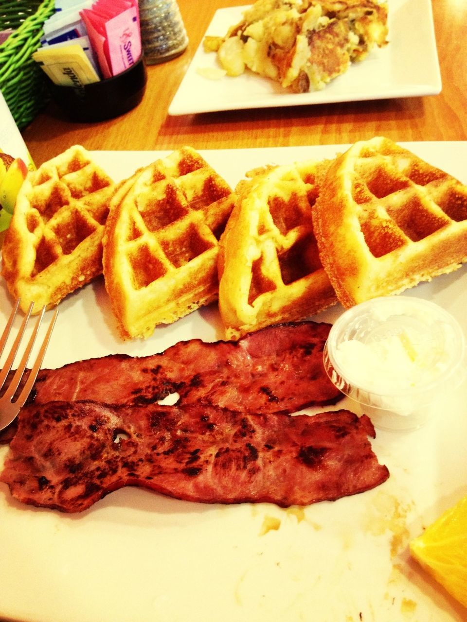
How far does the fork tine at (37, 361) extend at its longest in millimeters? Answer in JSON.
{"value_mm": 51}
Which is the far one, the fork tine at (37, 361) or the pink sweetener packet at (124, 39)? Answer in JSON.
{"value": "pink sweetener packet"}
